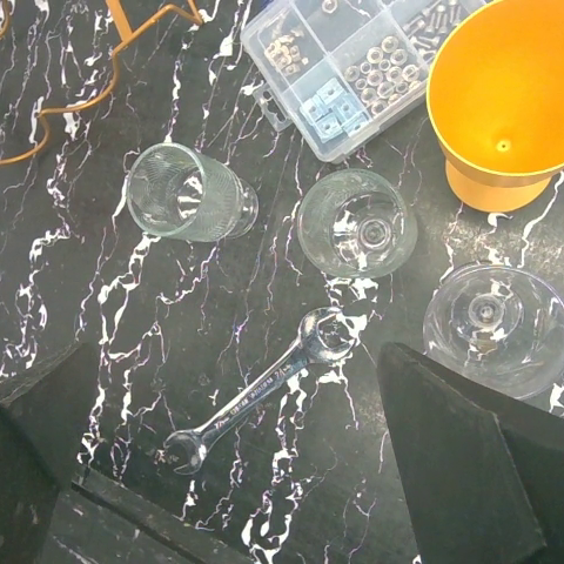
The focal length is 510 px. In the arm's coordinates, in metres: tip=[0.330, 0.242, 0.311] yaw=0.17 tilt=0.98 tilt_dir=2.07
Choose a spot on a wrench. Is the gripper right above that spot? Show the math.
Wrench: pixel (261, 394)
Spot straight below the gripper: (391, 320)
Gap right in the image ≈ -0.114 m
Gap up in the image ≈ -0.068 m
Image right, in the arm's axes = (cos(yaw), sin(yaw)) = (cos(0.17), sin(0.17)) = (0.986, 0.169)
Image up, in the arm's axes = (-sin(yaw), cos(yaw)) = (-0.169, 0.986)
Move = gap right × image right + gap up × image up = -0.114 × (0.986, 0.169) + (-0.068) × (-0.169, 0.986) = (-0.101, -0.086) m
Target = tip + move = (0.330, 0.242) + (-0.101, -0.086) = (0.229, 0.156) m
Distance to move = √((-0.101)² + (-0.086)²) = 0.133 m
Lined up (within 0.02 m)? 0.133 ≥ 0.02, so no
